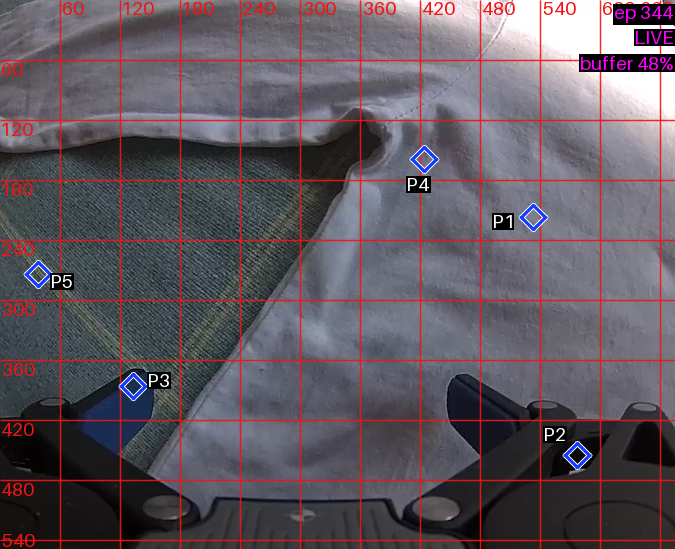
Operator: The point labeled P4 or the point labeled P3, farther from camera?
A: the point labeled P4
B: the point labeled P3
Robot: A
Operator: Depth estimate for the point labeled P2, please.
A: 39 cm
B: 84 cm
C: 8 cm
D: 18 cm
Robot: C
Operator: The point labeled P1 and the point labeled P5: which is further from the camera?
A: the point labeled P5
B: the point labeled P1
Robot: A
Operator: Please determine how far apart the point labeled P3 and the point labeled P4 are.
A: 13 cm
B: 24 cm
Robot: A
